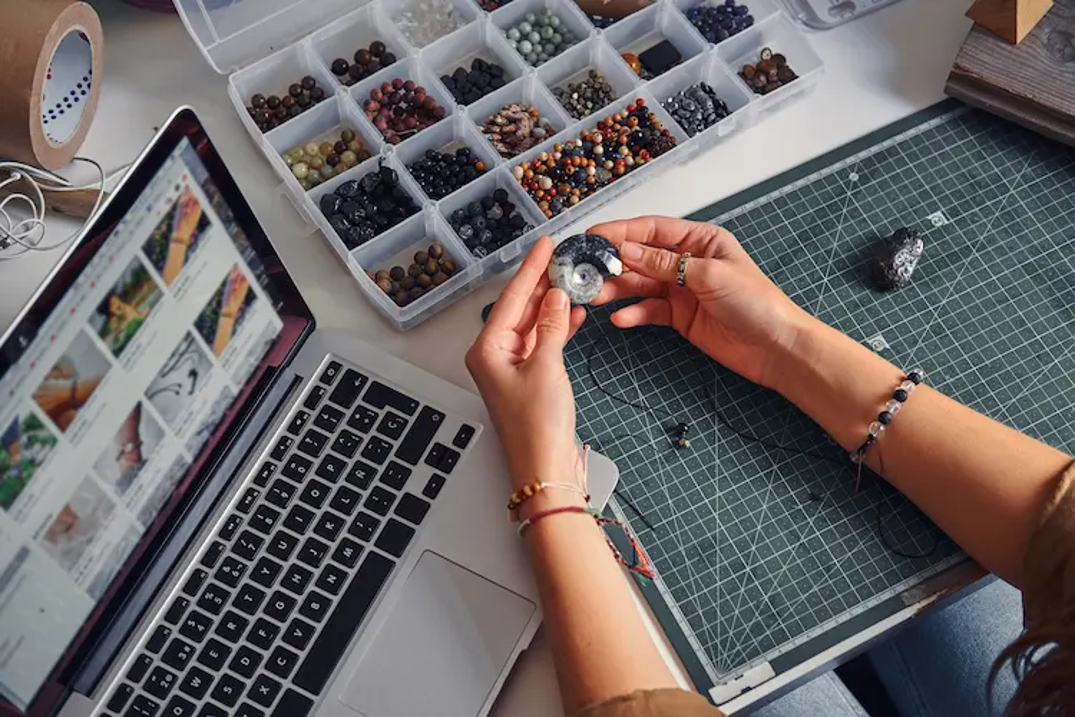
Please tell me how long the laptop key seen at (343, 624) is. 0.084 metres
Quick one: depth of the beaded bracelet seen at (889, 412)? 0.879 metres
What is the longest dimension of the beaded bracelet seen at (889, 412)? 0.067 metres
How far is the red string bracelet seen at (601, 521) from where the picture was taken? 0.872 metres
Depth reading at the laptop key seen at (343, 624)? 0.828 metres
